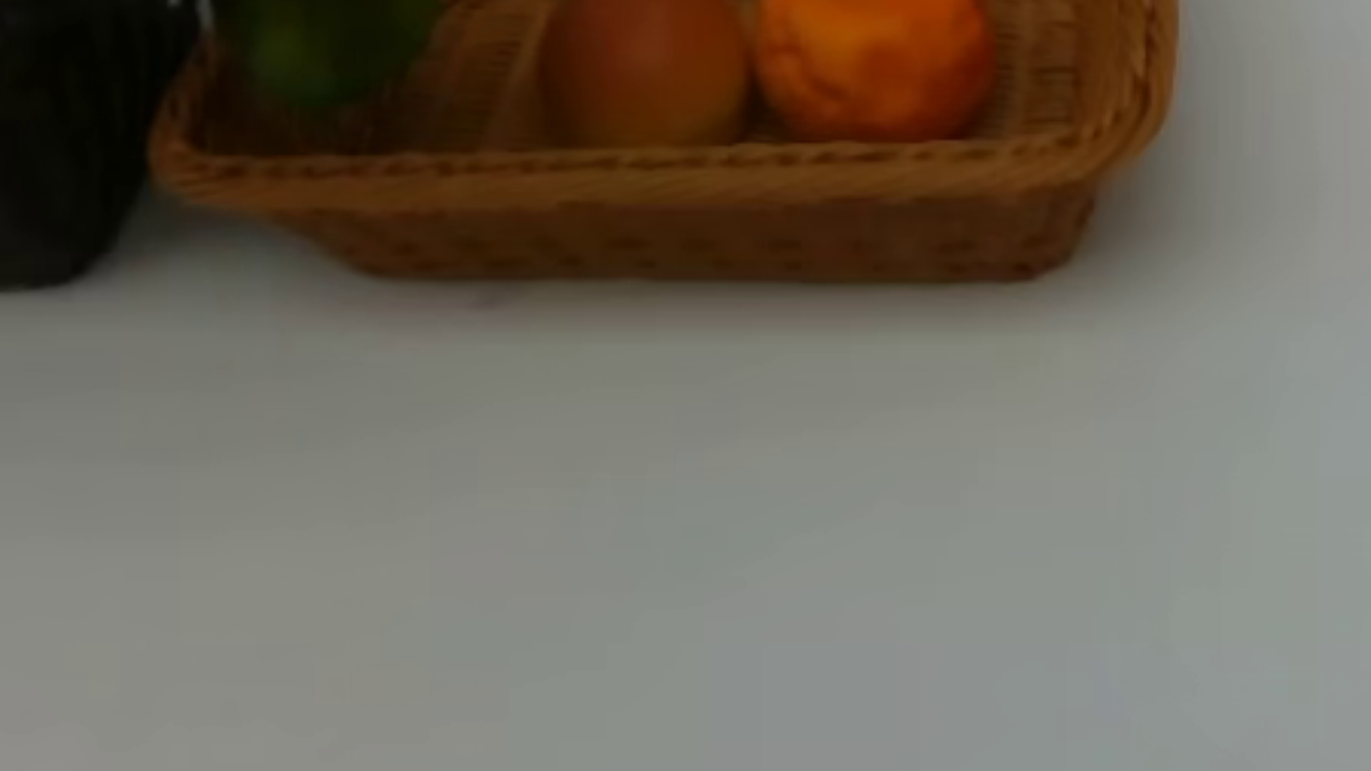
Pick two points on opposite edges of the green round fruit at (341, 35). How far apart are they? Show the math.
True size ≈ 5.9 cm
Opposite edges: (228, 48), (434, 25)
Size in pixels = √((434 − 228)² + (48 − 25)²) = 207 px
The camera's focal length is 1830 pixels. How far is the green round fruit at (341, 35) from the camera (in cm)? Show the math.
Depth = focal length × true size ÷ size in pixels = 1830 × 5.9 ÷ 207 = 52.2 cm
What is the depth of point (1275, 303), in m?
0.535
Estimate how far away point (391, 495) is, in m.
0.516
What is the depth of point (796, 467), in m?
0.508
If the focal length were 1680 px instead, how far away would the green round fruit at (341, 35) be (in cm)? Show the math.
Depth = focal length × true size ÷ size in pixels = 1680 × 5.9 ÷ 207 = 47.9 cm
